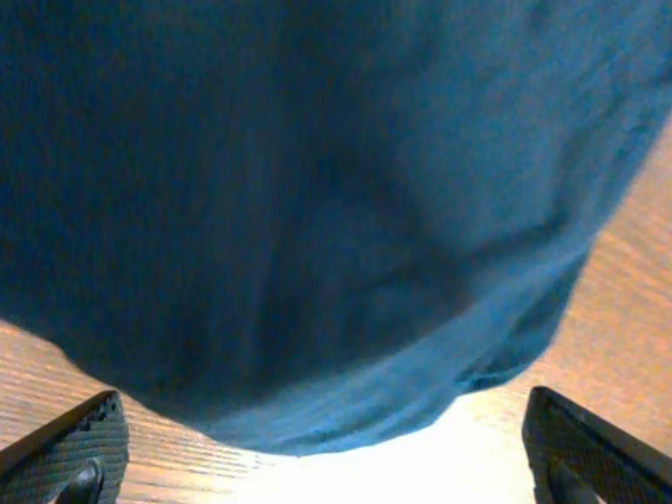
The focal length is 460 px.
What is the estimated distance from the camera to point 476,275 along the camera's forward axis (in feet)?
0.666

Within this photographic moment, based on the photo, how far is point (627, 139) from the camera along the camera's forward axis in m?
0.226

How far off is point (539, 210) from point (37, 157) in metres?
0.203

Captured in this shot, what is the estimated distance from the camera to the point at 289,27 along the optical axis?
0.160 meters

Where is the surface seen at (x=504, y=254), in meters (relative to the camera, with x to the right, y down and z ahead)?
(0.077, 0.001, 0.208)

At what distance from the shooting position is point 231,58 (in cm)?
15.6

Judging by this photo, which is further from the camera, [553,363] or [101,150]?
[553,363]

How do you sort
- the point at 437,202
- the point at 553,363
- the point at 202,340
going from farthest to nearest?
1. the point at 553,363
2. the point at 437,202
3. the point at 202,340

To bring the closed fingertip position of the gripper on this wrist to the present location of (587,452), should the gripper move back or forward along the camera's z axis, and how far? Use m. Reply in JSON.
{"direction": "back", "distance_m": 0.021}

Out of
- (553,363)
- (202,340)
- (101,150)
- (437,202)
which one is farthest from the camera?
(553,363)

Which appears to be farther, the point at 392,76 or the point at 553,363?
the point at 553,363

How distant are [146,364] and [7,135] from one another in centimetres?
9.0

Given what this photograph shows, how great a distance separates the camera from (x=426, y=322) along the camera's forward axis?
0.195 metres

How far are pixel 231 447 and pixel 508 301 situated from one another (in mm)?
141

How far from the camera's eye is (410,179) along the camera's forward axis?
0.619 feet

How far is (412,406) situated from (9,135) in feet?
0.622

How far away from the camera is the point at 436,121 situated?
0.187 m

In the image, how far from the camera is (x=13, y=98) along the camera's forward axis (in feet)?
0.456

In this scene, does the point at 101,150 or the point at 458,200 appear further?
the point at 458,200

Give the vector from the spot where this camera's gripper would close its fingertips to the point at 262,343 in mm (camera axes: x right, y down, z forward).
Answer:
(-26, 2, 82)

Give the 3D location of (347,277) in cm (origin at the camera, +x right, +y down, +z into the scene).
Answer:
(0.5, 1.1, 18.6)

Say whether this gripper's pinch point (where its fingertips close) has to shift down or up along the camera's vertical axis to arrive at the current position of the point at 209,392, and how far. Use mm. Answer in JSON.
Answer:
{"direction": "down", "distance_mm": 20}

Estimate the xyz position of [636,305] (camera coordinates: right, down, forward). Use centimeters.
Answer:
(16.8, 3.0, 25.5)

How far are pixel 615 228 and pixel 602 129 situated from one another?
0.178 ft

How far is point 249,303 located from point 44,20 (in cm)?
11.4

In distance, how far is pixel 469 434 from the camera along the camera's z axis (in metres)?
0.230

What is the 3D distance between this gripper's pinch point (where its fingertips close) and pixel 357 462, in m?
0.132
